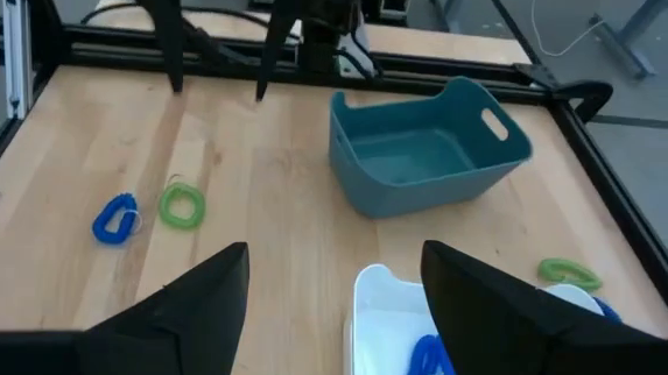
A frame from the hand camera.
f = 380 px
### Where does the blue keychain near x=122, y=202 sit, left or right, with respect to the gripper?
Left

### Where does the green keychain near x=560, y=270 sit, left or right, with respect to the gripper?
Right

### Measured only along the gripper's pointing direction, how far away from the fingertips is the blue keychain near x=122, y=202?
Approx. 26.4 centimeters

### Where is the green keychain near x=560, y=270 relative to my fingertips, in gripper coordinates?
Right by 27.7 centimeters, down by 16.7 centimeters and forward by 25.5 centimeters

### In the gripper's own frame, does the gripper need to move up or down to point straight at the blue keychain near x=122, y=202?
Down

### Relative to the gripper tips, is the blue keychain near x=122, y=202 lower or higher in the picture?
Higher

